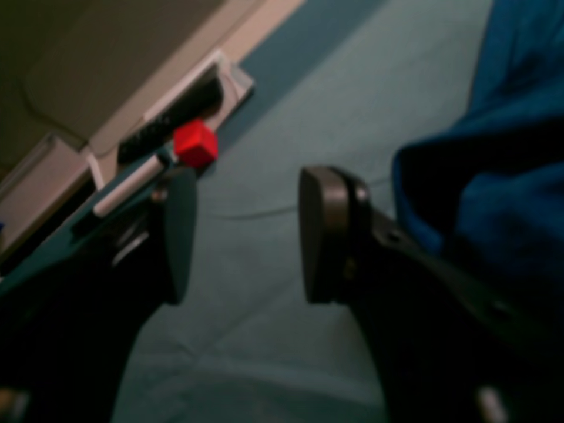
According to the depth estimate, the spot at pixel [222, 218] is 271 millimetres from the camera.
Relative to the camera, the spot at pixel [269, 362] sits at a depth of 206 millimetres.
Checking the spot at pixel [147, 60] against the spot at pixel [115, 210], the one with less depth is the spot at pixel [115, 210].
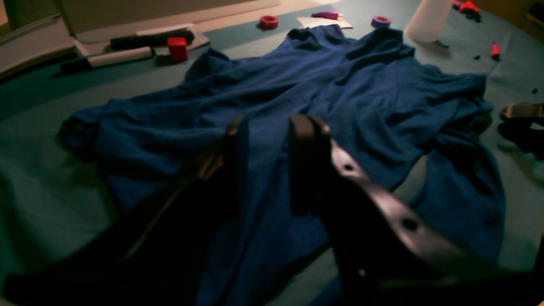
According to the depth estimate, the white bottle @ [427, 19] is 579 millimetres from the camera.
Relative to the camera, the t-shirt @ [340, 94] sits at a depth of 386 millimetres.
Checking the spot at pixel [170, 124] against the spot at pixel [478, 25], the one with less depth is the spot at pixel [170, 124].
